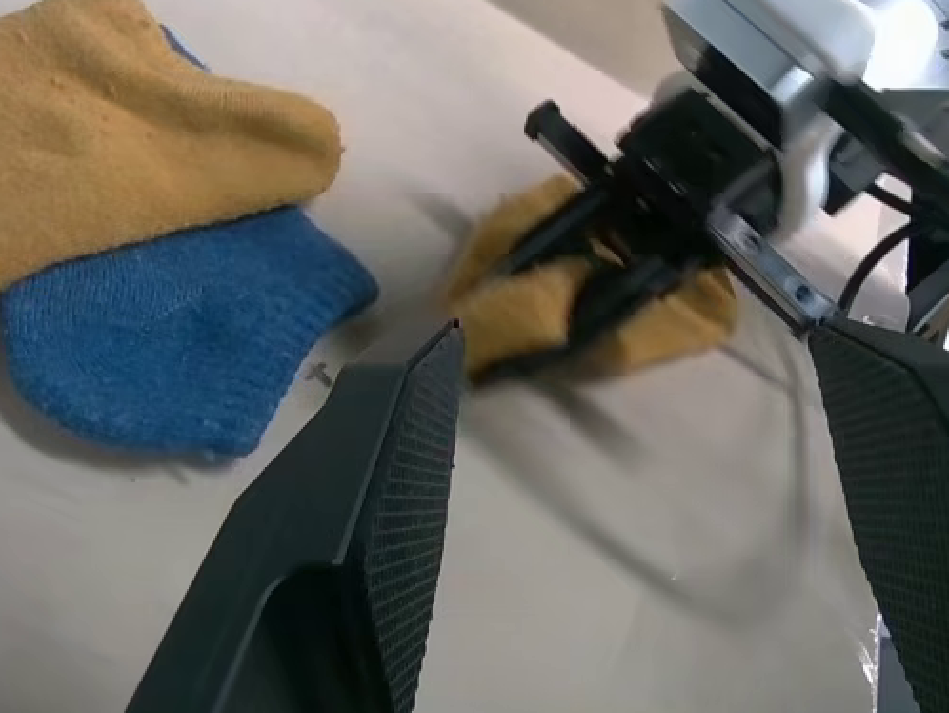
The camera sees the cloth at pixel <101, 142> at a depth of 20.4 cm.
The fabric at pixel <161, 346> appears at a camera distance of 18.3 cm.
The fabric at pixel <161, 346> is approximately 8.6 cm in width.
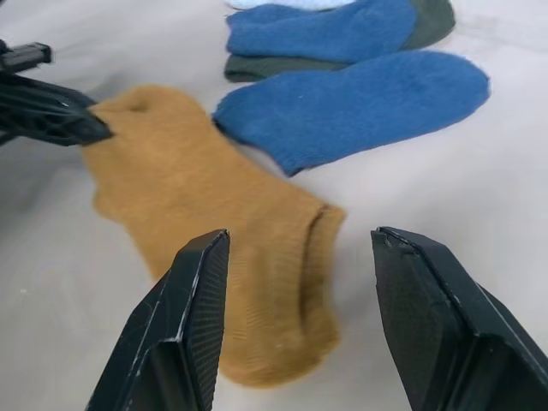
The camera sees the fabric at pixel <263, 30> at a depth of 28.8 cm.
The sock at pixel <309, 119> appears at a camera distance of 21.5 cm.
